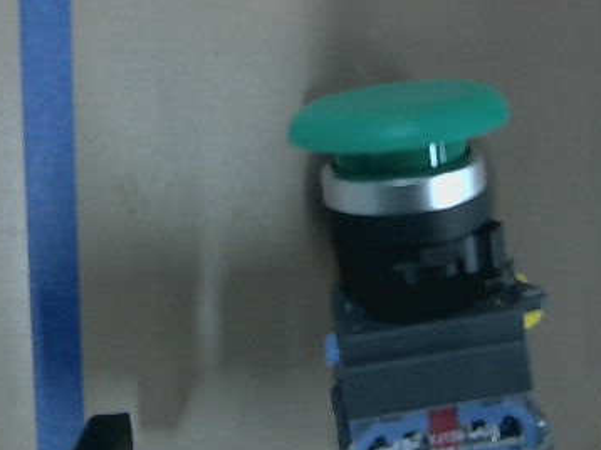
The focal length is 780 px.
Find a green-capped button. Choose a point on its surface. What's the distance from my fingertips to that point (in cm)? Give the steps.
Where the fingertips would meet: pixel (363, 428), depth ≈ 16.0 cm
Green-capped button: pixel (405, 128), depth ≈ 12.5 cm
Ahead = object depth - fingertip depth = 12.5 - 16.0 = -3.5 cm
Right of the fingertips ≈ 0.4 cm
Down from the fingertips ≈ -6.1 cm
Straight-line distance = sqrt(ahead^2 + right^2 + down^2) = sqrt((-3.5)^2 + 0.4^2 + (-6.1)^2) = 7.0 cm
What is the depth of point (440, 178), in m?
0.13
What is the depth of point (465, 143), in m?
0.13
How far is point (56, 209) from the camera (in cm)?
15.8
